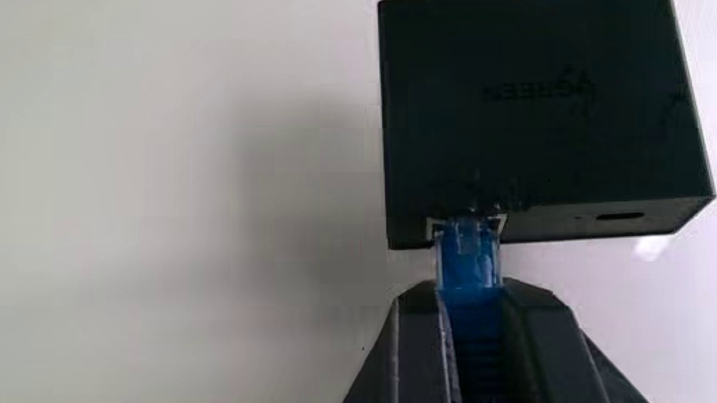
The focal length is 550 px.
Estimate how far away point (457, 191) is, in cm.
9.2
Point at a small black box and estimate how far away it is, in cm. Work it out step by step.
Position in the image: (539, 109)
Opposite edges: (384, 125), (693, 106)
Size in the image = sqrt((693 - 384)^2 + (125 - 106)^2) = 310 px
True size: about 5.4 cm
Depth = focal length * true size / size in the image = 550 * 5.4 / 310 = 9.6 cm
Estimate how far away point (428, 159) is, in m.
0.094
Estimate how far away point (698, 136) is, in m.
0.093
